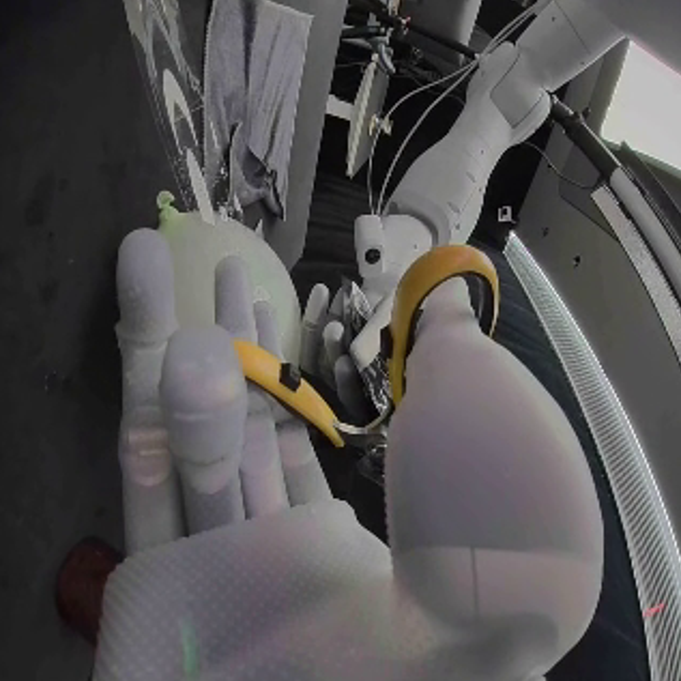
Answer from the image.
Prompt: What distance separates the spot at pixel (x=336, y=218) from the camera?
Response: 1.963 m

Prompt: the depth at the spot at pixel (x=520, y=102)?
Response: 0.328 m

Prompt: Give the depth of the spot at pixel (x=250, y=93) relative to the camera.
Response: 0.319 m

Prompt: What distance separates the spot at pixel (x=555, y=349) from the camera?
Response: 1.747 m

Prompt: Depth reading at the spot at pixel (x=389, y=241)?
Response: 0.322 m

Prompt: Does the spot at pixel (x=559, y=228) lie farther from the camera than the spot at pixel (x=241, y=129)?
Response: Yes

